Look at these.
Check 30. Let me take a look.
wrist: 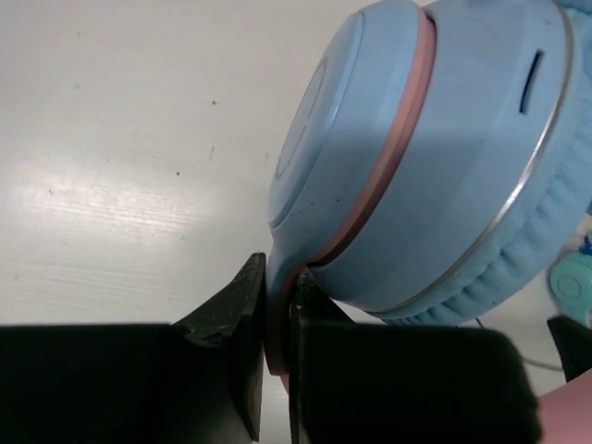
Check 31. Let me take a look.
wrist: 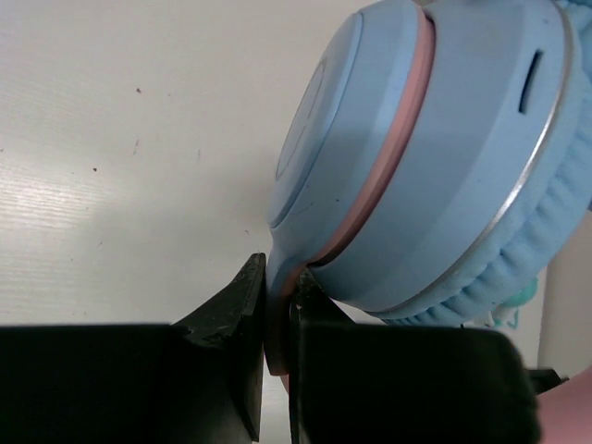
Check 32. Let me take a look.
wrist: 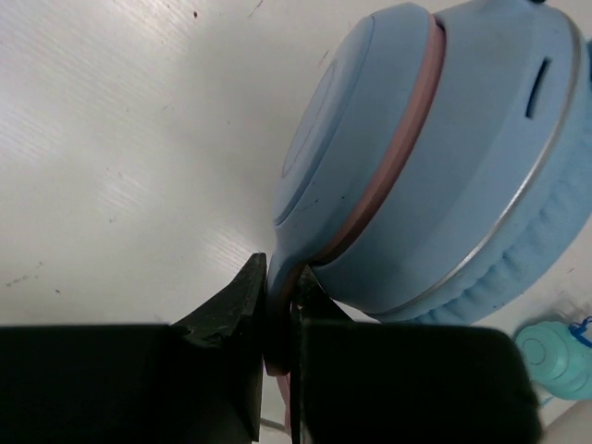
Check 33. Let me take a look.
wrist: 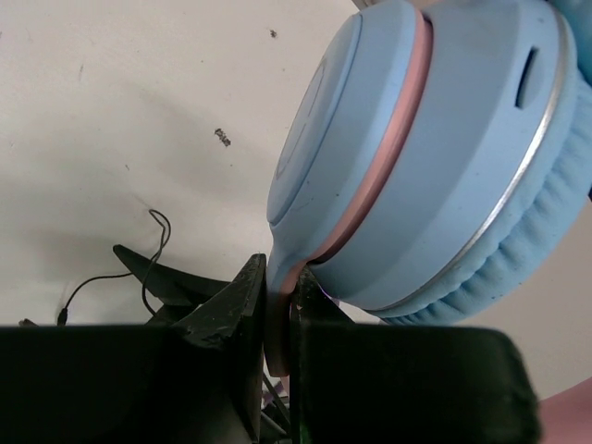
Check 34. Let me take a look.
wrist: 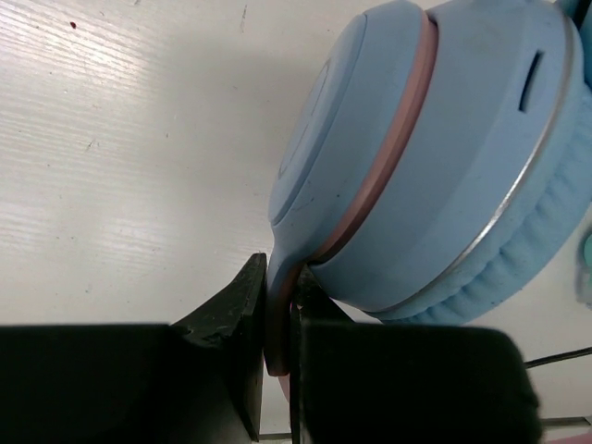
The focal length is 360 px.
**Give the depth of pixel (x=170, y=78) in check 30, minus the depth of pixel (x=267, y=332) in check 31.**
29.1 cm

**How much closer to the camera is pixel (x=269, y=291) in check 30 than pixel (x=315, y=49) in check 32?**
19.1 cm

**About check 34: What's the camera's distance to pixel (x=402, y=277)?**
9.4 cm

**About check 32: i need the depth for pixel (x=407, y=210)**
8.6 cm

